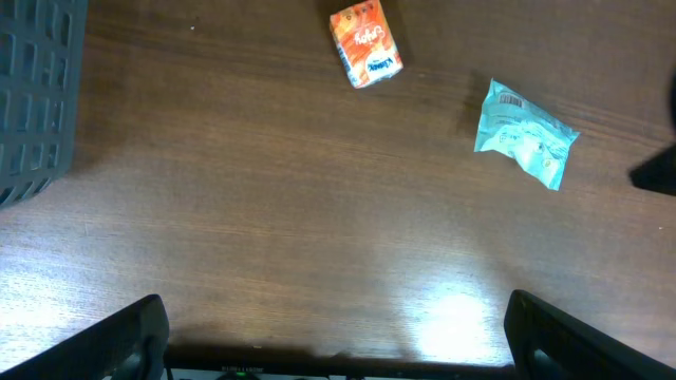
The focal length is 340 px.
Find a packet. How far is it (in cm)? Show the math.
Position in the image: (522, 132)
Opposite edges: (481, 114), (566, 157)
Size in the image = sqrt((566 - 481)**2 + (157 - 114)**2) = 95 px
Physical size ~ 10.6 cm
Distance = focal length * physical size / size in the image = 340 * 10.6 / 95 = 37.9 cm
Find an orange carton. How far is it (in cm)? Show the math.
Position in the image: (360, 30)
Opposite edges: (339, 53), (389, 35)
Size in the image = sqrt((389 - 339)**2 + (53 - 35)**2) = 53 px
Physical size ~ 5.4 cm
Distance = focal length * physical size / size in the image = 340 * 5.4 / 53 = 34.6 cm
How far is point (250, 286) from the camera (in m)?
0.39
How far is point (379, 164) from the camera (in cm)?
39.0
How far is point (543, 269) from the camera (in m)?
0.44
